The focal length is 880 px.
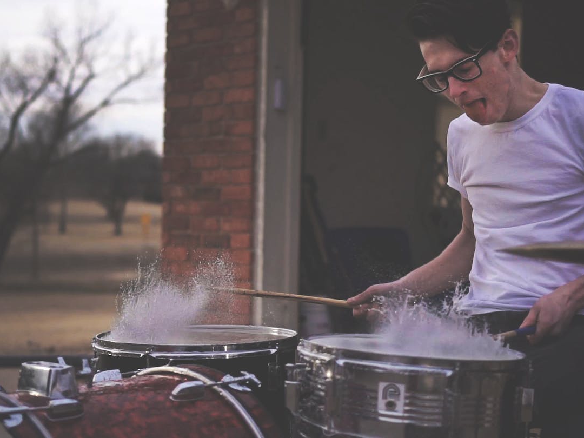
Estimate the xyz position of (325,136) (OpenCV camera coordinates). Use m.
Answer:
(0.30, -0.72, 7.70)

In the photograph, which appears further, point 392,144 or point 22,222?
point 22,222

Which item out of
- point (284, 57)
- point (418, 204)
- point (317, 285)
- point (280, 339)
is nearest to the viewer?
point (280, 339)

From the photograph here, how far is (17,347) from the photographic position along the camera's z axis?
903cm

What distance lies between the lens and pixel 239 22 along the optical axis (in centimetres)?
508

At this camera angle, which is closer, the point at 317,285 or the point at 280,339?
the point at 280,339

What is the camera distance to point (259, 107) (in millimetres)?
5030

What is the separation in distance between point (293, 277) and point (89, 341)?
16.1ft

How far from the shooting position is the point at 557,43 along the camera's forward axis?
6.48 m

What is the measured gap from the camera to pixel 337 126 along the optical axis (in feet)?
25.5

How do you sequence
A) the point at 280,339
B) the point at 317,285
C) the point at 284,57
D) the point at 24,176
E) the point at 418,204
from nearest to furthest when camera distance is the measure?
1. the point at 280,339
2. the point at 284,57
3. the point at 317,285
4. the point at 418,204
5. the point at 24,176

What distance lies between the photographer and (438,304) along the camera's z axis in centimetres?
294

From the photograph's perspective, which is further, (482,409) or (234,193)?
(234,193)

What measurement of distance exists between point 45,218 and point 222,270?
51.6 ft

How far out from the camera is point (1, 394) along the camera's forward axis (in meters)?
1.80

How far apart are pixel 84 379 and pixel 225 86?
3.30m

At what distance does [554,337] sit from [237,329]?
1.02 metres

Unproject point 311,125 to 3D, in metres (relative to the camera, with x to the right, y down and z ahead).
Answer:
(0.17, -0.80, 7.58)

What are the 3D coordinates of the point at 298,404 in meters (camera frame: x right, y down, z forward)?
(0.02, 0.43, 2.04)

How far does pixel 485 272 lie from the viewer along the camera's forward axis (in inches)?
94.8

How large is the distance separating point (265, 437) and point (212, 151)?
3.33m

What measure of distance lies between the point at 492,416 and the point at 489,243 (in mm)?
657

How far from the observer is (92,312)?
13.2 metres
